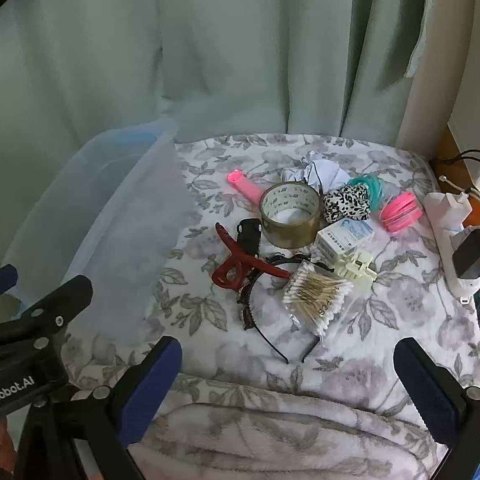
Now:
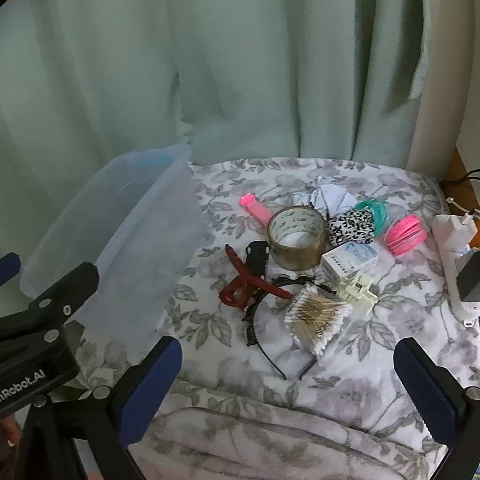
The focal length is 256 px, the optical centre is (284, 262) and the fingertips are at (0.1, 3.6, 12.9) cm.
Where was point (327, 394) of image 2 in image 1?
[332, 376]
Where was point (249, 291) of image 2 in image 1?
[244, 271]
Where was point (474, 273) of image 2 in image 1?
[472, 251]
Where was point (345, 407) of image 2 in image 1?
[351, 388]
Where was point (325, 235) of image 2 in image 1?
[320, 212]
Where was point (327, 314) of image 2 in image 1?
[328, 293]
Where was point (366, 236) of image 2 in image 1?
[363, 212]
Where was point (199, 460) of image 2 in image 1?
[206, 458]
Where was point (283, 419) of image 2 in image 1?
[291, 406]
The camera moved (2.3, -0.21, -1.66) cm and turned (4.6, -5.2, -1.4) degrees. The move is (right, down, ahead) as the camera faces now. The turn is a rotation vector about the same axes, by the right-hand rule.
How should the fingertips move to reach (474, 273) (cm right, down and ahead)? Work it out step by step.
Match in image 1: (472, 251)
Lens distortion: too large to triangulate
Estimated depth ≈ 24.8 cm
Right of the camera ≈ 23.0 cm
Down from the camera ≈ 1.3 cm
Offset = (right, down, depth) - fingertips = (23.0, 1.3, 24.8) - (0.1, 3.6, 12.9) = (22.9, -2.3, 11.9) cm
Is that point where the fingertips would close? no
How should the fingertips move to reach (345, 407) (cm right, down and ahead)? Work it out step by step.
Match in image 1: (351, 388)
Lens distortion: noticeable, but triangulation still works here
Without the rotation = (351, 388) rotated by (-4.6, 5.2, 1.4) degrees = (377, 421)
Parallax in x = 377 - 345 = 32 px
Pixels from centre = 377 - 284 = 93 px
Depth = (focal length × move right - pixels from centre × move ahead) / parallax = (256 × 2.3 - 93 × (-1.66)) / 32 = (588.8 - (-154.38)) / 32 = 743.18 / 32 = 23.2 cm
Right of the camera ≈ 6.3 cm
Down from the camera ≈ 15.1 cm
Offset = (right, down, depth) - fingertips = (6.3, 15.1, 23.2) - (0.1, 3.6, 12.9) = (6.2, 11.5, 10.3) cm
Is that point where the fingertips would close? no
